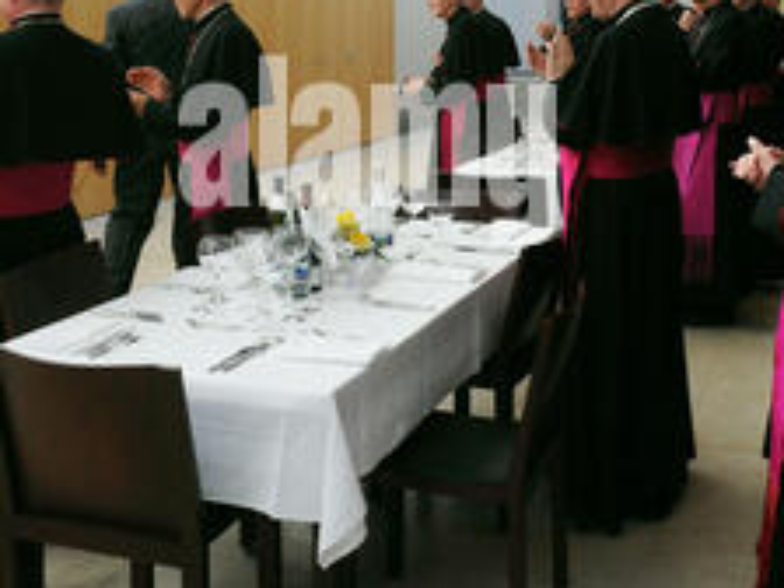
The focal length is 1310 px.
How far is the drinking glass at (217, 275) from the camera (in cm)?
366.2
